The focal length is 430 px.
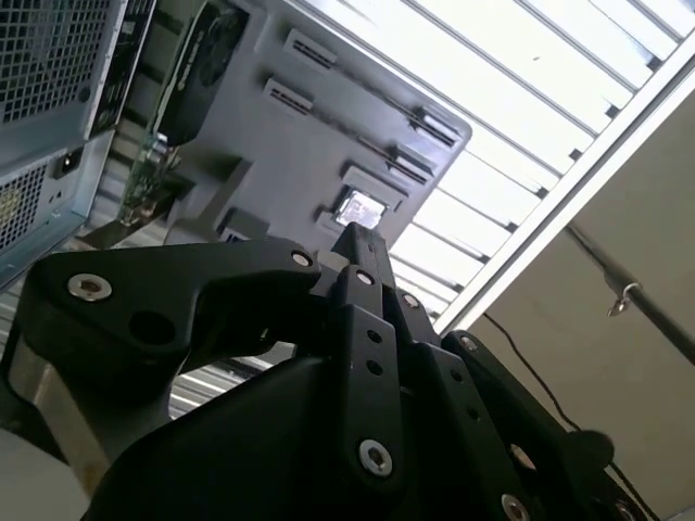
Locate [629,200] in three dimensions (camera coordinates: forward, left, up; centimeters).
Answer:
(115.2, -76.5, 16.1)

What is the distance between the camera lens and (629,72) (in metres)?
0.32

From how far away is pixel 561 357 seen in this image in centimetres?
153.6

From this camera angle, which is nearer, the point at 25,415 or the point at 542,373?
the point at 25,415

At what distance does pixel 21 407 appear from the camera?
2.90 inches

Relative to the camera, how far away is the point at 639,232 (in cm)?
120.5

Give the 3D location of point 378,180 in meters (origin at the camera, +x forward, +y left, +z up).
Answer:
(0.352, -0.026, 0.065)

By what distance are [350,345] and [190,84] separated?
233 millimetres

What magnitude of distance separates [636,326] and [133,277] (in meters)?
1.74

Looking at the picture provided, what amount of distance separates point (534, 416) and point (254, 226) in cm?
30.6

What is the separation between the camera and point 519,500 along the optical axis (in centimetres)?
6.5

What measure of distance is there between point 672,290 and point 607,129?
1251 millimetres

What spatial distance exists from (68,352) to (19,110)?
210mm

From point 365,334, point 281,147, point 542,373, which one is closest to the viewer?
point 365,334

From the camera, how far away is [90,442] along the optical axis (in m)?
0.06

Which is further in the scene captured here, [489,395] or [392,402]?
[489,395]

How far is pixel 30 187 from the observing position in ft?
0.96

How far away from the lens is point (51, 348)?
66 millimetres

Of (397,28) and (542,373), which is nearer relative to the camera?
(397,28)

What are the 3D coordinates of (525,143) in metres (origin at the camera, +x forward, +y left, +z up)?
(0.352, -0.147, 0.096)

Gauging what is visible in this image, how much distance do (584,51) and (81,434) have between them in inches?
14.91

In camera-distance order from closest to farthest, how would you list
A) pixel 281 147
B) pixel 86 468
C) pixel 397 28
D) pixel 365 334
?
1. pixel 86 468
2. pixel 365 334
3. pixel 397 28
4. pixel 281 147

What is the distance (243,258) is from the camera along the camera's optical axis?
99 millimetres
